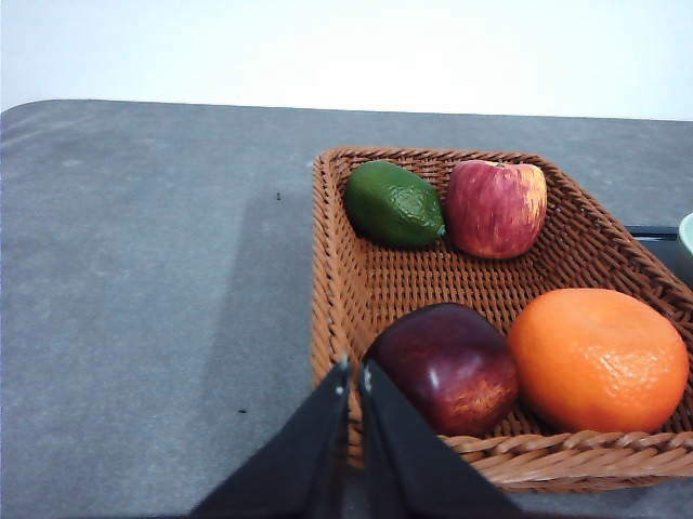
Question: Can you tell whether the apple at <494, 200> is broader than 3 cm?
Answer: Yep.

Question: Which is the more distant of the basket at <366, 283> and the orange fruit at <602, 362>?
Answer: The basket.

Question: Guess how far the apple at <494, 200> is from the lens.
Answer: Approx. 33.0 cm.

